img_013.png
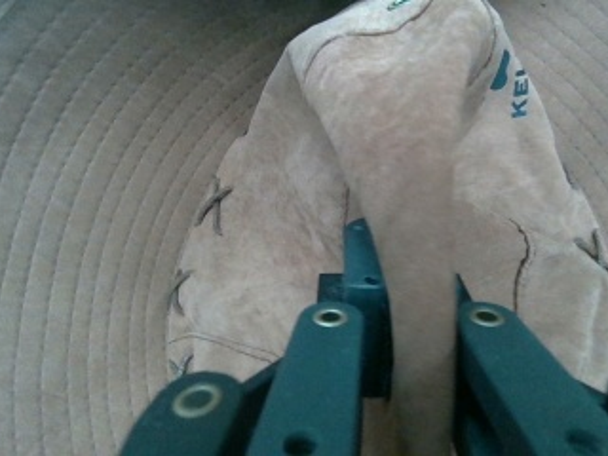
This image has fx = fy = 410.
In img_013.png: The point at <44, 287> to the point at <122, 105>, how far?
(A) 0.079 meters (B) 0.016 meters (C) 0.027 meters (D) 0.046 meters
A

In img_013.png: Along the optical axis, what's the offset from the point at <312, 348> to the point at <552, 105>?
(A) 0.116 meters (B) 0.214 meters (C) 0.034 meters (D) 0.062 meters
A

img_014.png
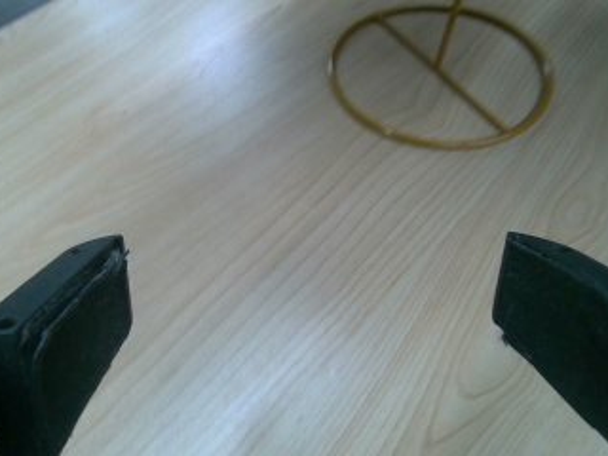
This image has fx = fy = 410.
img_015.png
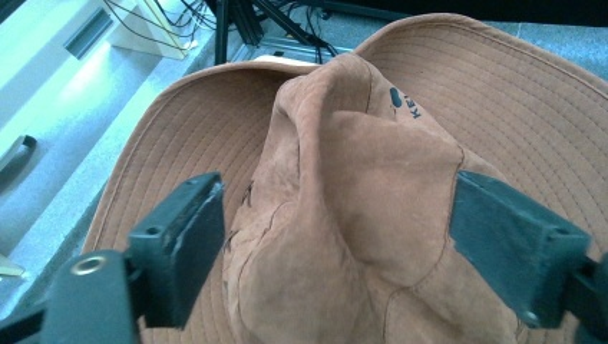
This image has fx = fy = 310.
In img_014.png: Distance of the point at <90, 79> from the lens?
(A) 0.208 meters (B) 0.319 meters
B

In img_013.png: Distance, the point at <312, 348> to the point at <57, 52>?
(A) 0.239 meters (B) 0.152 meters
B

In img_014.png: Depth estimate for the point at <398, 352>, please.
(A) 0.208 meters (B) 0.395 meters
A

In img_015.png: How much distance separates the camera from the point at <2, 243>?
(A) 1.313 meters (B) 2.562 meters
A

